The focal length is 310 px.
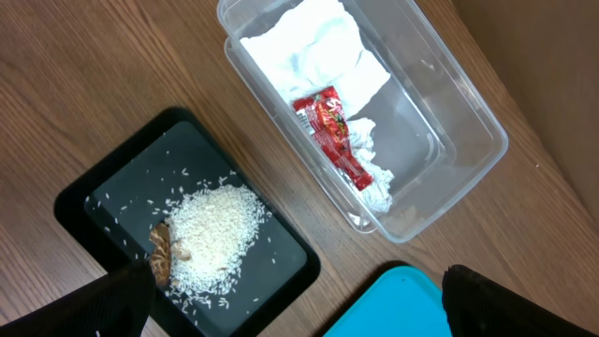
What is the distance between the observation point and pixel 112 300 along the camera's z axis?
0.245ft

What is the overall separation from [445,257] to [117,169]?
1.518ft

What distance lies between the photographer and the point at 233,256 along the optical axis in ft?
1.28

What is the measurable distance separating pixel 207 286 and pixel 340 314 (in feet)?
0.60

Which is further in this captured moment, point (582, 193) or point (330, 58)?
point (582, 193)

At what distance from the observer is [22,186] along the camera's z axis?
14.03 inches

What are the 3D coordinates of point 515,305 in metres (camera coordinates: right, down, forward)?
(0.048, 0.030, 0.067)

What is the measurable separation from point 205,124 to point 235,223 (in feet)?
0.43

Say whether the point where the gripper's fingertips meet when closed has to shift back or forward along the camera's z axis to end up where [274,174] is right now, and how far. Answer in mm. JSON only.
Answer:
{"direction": "forward", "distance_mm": 310}

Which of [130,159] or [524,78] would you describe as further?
[524,78]

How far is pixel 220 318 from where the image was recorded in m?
0.39

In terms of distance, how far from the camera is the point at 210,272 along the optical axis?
38.6cm

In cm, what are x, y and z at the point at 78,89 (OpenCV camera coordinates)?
(-27.4, -9.9, 36.8)

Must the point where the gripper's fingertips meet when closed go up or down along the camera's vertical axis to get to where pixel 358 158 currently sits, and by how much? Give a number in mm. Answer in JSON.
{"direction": "up", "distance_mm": 48}

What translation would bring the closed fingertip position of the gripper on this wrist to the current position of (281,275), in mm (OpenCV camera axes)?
(-26, 106, 307)

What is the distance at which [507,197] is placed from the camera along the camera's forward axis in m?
0.46

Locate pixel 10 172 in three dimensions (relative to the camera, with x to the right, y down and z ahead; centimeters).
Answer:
(-34.3, 0.3, 35.5)

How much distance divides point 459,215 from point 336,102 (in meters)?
0.25

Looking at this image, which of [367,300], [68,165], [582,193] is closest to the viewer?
[68,165]

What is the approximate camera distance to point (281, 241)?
1.322ft

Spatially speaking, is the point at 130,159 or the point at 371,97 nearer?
the point at 130,159

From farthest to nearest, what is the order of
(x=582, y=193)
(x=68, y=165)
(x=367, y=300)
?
1. (x=582, y=193)
2. (x=367, y=300)
3. (x=68, y=165)

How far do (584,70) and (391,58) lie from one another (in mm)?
231

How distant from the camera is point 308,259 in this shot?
0.41 m

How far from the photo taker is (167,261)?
363mm

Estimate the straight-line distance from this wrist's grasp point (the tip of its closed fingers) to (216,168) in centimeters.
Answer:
31.7

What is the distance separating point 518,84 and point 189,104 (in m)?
0.48
